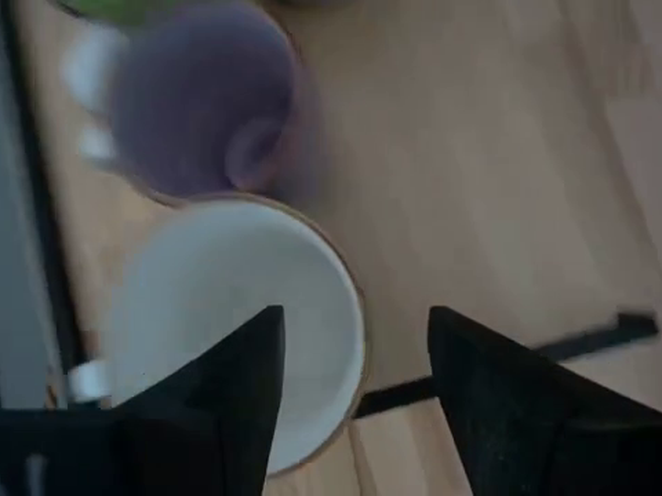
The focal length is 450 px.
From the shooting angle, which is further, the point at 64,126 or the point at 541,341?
the point at 64,126

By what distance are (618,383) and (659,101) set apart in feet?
0.763

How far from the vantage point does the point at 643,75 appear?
1.219 ft

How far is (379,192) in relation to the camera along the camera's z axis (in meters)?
0.248

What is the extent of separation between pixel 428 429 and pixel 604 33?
1.199ft

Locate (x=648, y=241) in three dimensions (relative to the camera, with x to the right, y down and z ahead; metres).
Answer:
(0.255, -0.005, 0.360)

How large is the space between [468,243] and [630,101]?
0.250 meters

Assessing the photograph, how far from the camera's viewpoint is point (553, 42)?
38.5cm

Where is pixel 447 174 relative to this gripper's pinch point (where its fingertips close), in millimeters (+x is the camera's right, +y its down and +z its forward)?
(55, -60, 134)

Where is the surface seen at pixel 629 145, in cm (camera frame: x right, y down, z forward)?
(24.5, -8.4, 36.8)

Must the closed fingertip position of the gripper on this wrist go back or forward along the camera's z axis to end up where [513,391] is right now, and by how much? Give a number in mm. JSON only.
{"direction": "back", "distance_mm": 40}

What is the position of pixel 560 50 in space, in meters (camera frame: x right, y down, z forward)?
(0.196, -0.169, 0.384)

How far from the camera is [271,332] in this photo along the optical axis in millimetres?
90

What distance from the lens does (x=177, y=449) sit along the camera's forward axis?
45 mm

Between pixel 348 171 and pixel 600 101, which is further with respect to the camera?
pixel 600 101

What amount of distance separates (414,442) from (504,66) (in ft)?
0.962

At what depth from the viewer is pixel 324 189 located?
0.254 metres

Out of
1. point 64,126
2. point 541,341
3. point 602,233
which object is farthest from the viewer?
point 64,126

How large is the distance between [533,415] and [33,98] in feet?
1.795

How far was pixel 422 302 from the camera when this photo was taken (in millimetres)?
239

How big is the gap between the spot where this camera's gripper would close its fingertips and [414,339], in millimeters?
137

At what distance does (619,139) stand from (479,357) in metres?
0.375

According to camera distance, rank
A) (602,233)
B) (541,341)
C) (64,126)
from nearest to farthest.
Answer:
(541,341)
(602,233)
(64,126)

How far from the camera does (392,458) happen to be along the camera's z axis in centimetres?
37.5

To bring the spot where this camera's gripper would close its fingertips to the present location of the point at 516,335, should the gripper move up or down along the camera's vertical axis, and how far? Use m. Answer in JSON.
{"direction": "down", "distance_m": 0.025}

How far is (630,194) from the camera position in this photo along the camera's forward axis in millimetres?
365
